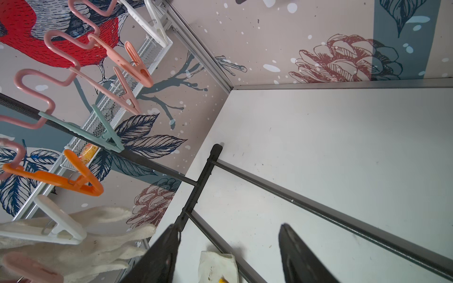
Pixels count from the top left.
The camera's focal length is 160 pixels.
The separation between the fingertips and the white clothespin seen at (68, 233) measures twenty centimetres.
